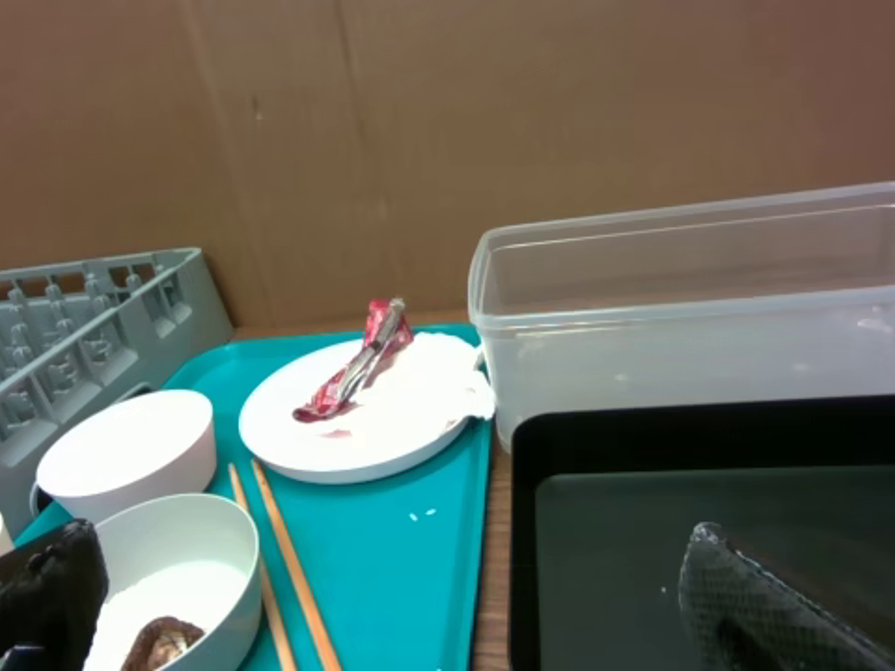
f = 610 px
Prompt: Suppose the robot wants the black tray at (845, 481) to leave its view as fast as possible. Should it rotate the camera right or left?
Response: Left.

Prompt: To drop the black tray at (845, 481) out of the shot soonest, which way should the camera pan, right or left?
Response: Left.

